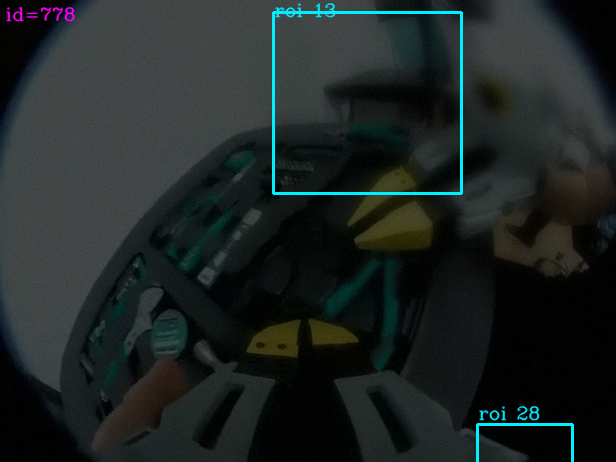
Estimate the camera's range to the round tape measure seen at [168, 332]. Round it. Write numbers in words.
Fourteen centimetres.
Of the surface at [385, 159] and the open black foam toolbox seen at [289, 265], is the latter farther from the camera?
No.
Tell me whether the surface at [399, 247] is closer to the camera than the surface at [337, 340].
No.
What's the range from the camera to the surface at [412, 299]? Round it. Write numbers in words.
Twelve centimetres.
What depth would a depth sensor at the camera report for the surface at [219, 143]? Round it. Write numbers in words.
Fifty-nine centimetres.
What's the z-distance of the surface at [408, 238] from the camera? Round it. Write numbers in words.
Eleven centimetres.
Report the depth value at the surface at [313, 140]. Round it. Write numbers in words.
Thirty-three centimetres.
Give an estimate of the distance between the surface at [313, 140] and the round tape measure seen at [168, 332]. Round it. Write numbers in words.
Thirty-five centimetres.
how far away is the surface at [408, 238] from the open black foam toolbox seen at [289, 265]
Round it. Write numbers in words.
Ten centimetres.
